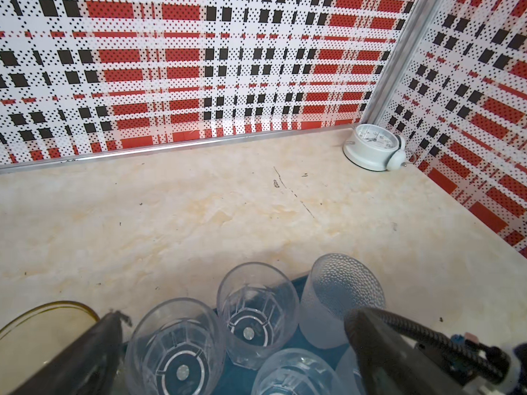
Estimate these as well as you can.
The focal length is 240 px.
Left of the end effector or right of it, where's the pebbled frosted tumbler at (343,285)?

right

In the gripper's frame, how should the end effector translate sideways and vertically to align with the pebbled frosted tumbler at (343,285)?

right: 0.14 metres and down: 0.16 metres

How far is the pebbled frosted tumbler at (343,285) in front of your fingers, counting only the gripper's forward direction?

0.16 metres

